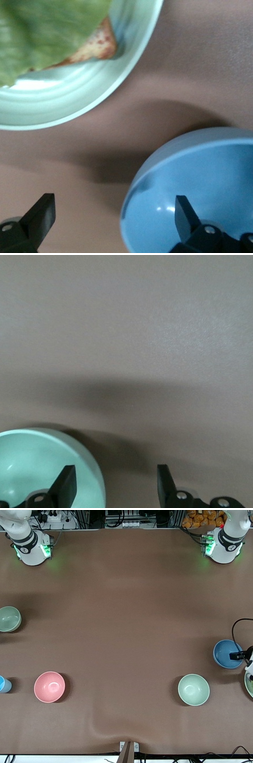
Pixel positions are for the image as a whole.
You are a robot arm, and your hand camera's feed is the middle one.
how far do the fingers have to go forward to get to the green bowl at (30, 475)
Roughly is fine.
7 cm.
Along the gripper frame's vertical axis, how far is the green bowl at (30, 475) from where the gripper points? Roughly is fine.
Down 4 cm.
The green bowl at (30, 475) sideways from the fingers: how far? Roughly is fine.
Left 10 cm.
